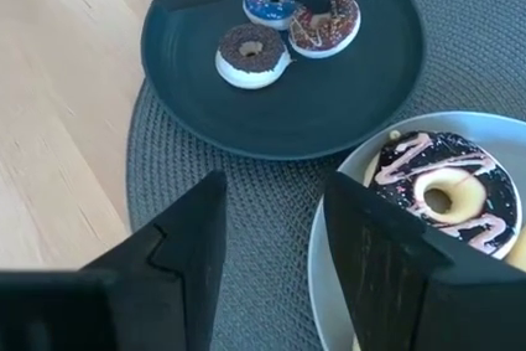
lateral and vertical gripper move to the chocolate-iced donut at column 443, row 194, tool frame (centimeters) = 10.6 right / 6.0 down
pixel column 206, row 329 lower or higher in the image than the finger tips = lower
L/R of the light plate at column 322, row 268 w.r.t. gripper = right
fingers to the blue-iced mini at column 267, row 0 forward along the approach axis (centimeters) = 22.0
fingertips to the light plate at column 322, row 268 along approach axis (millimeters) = 79
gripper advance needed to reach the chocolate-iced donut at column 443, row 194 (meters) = 0.107
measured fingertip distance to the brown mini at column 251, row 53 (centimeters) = 18.5
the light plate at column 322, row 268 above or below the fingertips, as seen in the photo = below
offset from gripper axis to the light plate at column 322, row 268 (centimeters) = 3.3 right / 8.9 down
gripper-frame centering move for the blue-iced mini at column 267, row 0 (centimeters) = 0.9 right / 4.1 up
